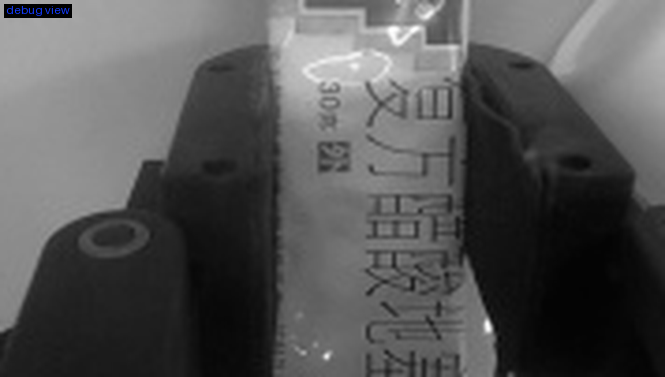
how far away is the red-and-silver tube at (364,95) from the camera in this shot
3.6 inches
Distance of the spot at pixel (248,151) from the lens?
3.1 inches
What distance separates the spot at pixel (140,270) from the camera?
2.8 inches
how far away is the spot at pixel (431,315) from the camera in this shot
3.8 inches
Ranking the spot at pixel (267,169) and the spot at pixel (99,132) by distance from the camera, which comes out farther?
The spot at pixel (99,132)
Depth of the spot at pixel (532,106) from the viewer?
3.4 inches
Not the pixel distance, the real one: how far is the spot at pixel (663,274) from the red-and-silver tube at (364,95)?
1.4 inches
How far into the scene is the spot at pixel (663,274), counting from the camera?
2.7 inches
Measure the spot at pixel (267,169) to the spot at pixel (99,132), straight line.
1.4 inches
